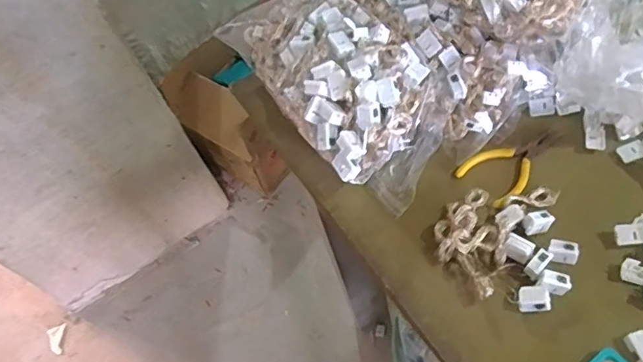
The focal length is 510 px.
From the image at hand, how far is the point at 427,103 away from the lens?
52.5 cm

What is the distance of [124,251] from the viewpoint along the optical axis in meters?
1.267

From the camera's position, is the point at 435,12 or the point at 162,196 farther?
the point at 162,196

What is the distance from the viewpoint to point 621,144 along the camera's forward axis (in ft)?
1.636

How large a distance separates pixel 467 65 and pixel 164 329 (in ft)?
3.235

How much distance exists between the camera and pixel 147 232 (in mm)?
1279

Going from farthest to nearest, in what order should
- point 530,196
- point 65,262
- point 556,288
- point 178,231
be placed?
point 178,231
point 65,262
point 530,196
point 556,288

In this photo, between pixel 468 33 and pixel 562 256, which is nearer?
pixel 562 256

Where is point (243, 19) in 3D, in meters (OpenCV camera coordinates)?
(-0.086, -0.190, 0.634)

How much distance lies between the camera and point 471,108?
52.0 centimetres

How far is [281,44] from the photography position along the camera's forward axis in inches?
22.33

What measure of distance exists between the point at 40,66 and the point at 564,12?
803 mm

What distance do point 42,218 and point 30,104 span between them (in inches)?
10.23

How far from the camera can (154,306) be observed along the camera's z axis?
1.269 metres

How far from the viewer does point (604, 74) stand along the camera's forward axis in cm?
44.7

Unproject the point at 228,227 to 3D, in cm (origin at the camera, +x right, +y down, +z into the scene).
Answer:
(-23.0, 12.3, 137.8)

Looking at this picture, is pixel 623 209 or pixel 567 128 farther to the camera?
pixel 567 128

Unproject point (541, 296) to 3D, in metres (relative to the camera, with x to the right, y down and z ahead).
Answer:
(0.193, 0.101, 0.417)

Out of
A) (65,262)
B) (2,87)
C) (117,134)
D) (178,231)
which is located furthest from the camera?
(178,231)

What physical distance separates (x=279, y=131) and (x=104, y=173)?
0.631m

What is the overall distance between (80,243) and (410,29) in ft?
3.011

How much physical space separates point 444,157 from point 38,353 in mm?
1109

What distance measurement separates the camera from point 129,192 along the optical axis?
3.843ft
